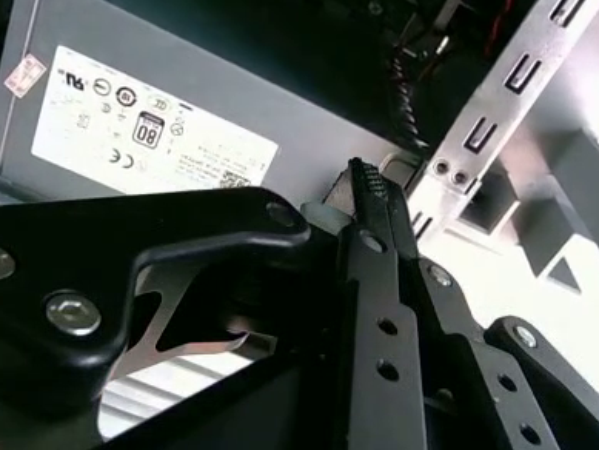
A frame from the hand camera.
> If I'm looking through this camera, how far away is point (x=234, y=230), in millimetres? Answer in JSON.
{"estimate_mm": 106}
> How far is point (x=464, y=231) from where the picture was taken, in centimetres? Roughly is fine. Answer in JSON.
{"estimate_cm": 40}
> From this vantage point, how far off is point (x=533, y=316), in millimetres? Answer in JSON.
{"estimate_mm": 432}
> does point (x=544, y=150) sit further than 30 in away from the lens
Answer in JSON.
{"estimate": false}
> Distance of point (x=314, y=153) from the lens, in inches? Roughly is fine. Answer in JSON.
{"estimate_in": 8}
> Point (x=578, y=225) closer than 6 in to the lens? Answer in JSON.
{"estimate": false}
